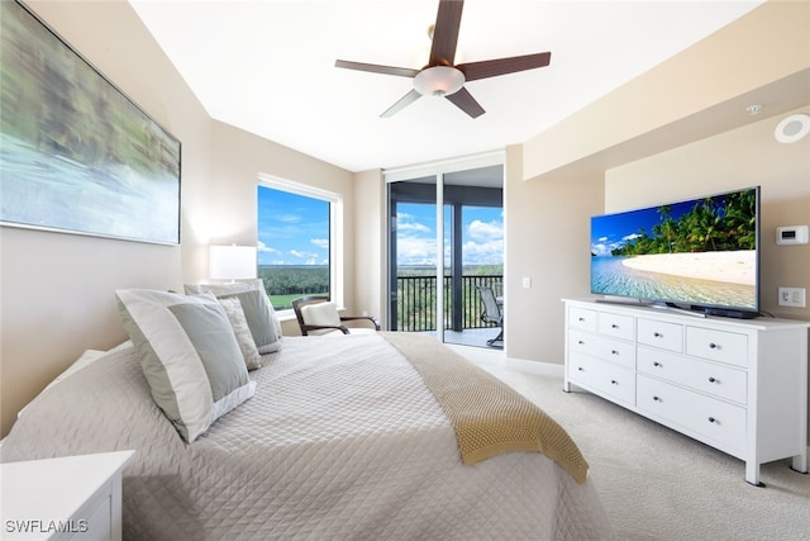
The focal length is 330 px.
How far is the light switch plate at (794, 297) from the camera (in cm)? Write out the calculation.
Edge pixels: (778, 297), (806, 297)
Actual size ≈ 17.5 cm
Size in the image = 806 - 778 = 28 px
Depth = focal length × actual size / size in the image = 330 × 17.5 / 28 = 206.2 cm
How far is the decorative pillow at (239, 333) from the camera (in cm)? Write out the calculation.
Edge pixels: (227, 297), (258, 368)
Actual size ≈ 40.4 cm
Size in the image = √((258 - 227)² + (368 - 297)²) = 77 px
Depth = focal length × actual size / size in the image = 330 × 40.4 / 77 = 173.1 cm
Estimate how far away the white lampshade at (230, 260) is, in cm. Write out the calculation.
Edge pixels: (209, 263), (257, 263)
Actual size ≈ 39.1 cm
Size in the image = 257 - 209 = 48 px
Depth = focal length × actual size / size in the image = 330 × 39.1 / 48 = 268.8 cm
